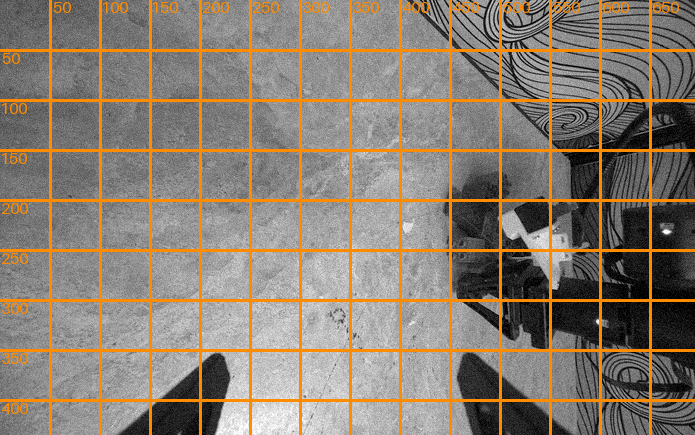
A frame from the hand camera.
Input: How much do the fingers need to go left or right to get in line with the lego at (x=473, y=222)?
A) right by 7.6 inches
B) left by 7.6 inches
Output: A
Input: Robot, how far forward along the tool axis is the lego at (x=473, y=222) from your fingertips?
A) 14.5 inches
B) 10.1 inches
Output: B
